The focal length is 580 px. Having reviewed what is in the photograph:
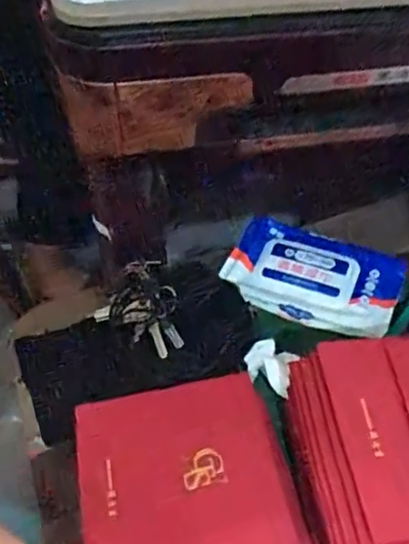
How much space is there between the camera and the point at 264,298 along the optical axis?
1.800 feet

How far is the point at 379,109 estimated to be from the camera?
0.485m

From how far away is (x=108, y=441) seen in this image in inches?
16.77

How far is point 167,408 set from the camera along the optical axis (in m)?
0.443

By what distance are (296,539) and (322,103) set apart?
0.334 metres

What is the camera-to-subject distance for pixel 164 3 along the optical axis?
1.272 ft

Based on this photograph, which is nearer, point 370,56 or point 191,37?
point 191,37

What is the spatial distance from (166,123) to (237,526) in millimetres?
305

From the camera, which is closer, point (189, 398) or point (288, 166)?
point (189, 398)

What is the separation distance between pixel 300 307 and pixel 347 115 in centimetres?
17.6

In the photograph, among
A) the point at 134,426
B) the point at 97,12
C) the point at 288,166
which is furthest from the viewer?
the point at 288,166

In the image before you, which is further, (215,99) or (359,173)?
(359,173)

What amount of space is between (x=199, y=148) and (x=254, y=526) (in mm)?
299

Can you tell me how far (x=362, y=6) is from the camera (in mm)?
408

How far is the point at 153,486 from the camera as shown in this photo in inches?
16.15

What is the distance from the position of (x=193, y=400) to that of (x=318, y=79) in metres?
0.268

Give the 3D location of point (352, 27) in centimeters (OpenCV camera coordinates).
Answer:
(10.9, -17.9, 42.0)

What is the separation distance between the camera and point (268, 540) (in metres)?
0.397

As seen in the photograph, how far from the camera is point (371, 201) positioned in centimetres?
55.2

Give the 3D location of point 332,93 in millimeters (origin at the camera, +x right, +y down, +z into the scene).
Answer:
(104, -145, 466)

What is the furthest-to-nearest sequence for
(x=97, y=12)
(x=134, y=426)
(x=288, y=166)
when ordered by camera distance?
(x=288, y=166) > (x=134, y=426) > (x=97, y=12)

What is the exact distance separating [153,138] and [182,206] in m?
0.090

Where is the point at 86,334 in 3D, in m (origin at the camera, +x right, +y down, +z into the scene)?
(-0.103, 0.055, 0.514)
